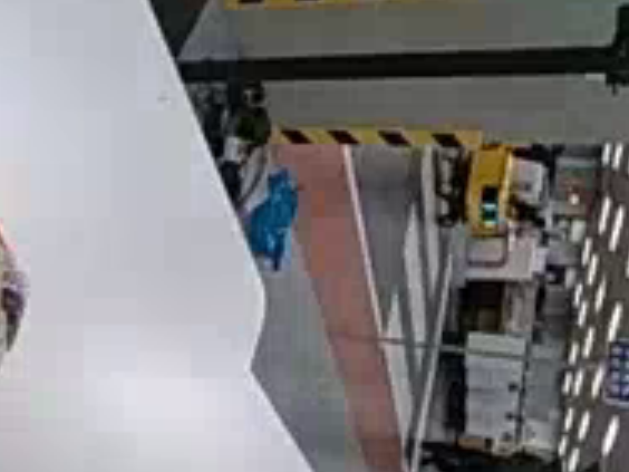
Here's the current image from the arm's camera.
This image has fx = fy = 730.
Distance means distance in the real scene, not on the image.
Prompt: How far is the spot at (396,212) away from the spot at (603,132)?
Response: 340 centimeters or so.

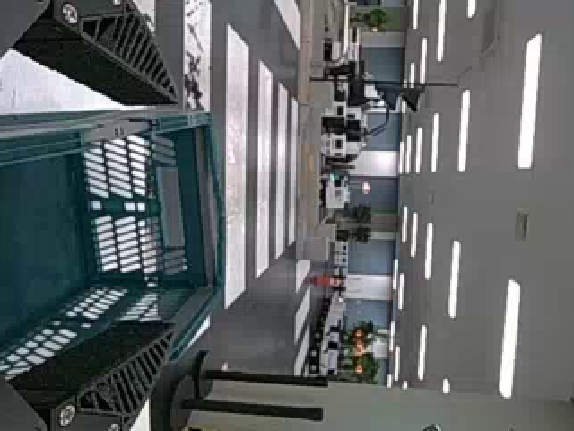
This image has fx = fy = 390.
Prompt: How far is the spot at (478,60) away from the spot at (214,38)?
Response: 428 centimeters or so.

